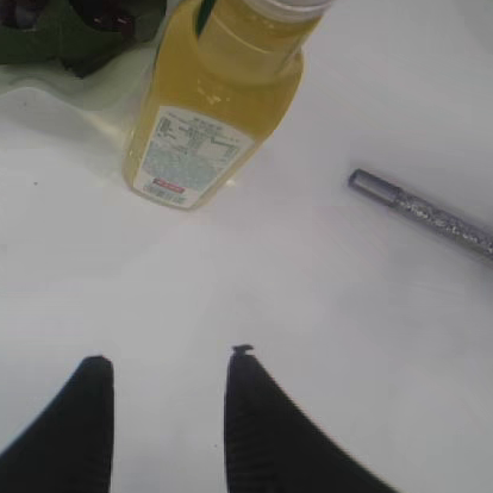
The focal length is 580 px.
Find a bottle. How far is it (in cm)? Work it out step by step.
Location: (218, 89)
Edges: (159, 45), (288, 107)
Apparent size = √((288 - 159)² + (107 - 45)²) = 143 px
Actual size ≈ 5.8 cm
Depth = focal length · actual size / apparent size = 580 · 5.8 / 143 = 23.5 cm
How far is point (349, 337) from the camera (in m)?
0.365
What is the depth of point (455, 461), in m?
0.363
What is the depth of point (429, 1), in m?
0.427
